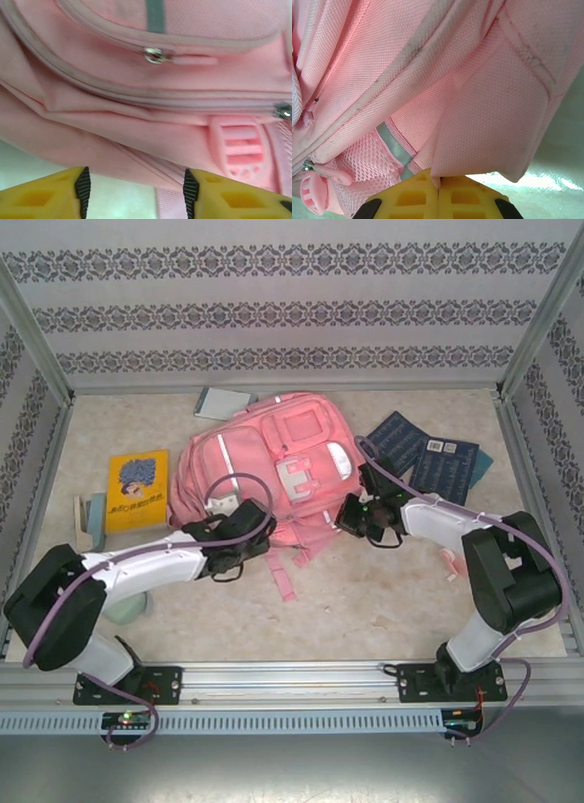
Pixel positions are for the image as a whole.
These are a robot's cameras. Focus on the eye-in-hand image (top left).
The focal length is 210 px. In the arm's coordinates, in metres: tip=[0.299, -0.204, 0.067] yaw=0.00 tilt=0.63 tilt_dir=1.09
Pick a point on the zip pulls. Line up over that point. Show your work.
Zip pulls: pixel (155, 55)
Spot straight below the gripper: (120, 164)
Error right in the image ≈ 0.009 m
Error up in the image ≈ 0.057 m
Image right, in the arm's axes = (cos(yaw), sin(yaw)) = (cos(0.00), sin(0.00)) = (1.000, 0.000)
Image up, in the arm's axes = (-sin(yaw), cos(yaw)) = (0.000, 1.000)
Move = error right * image right + error up * image up = 0.009 * (1.000, 0.000) + 0.057 * (0.000, 1.000) = (0.009, 0.057) m
Target = tip + move = (0.299, -0.204) + (0.009, 0.057) = (0.308, -0.147) m
Length of the move = sqrt(0.009^2 + 0.057^2) = 0.058 m
Lined up to begin with (within 0.02 m)? 0.058 >= 0.02, so no
